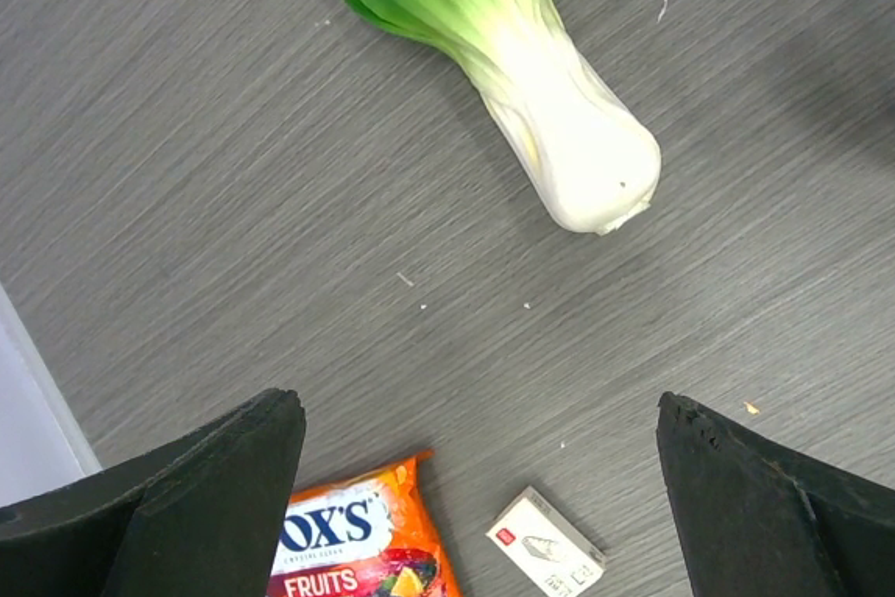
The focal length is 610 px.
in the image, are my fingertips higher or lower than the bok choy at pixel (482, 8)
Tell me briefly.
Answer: The fingertips are lower in the image.
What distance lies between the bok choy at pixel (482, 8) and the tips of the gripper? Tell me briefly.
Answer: The bok choy at pixel (482, 8) is located 17.8 centimeters from the end effector's fingertips.
